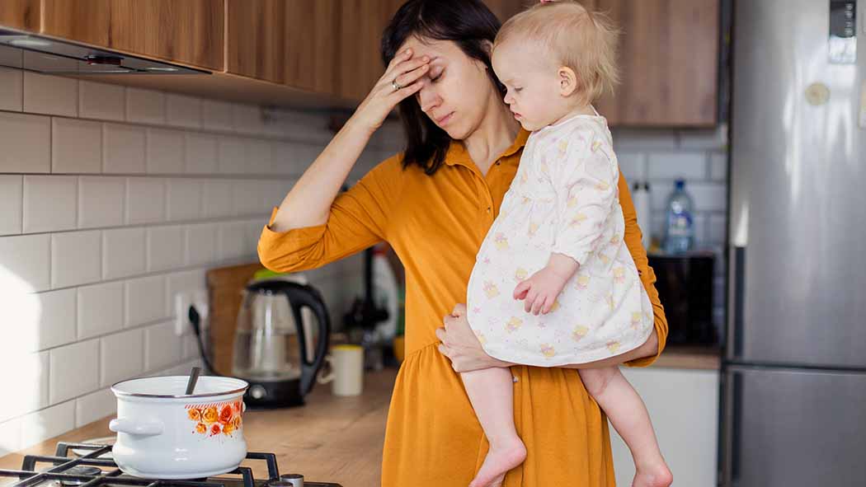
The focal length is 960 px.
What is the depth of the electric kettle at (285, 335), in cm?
218.0
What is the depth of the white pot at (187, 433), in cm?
129.9
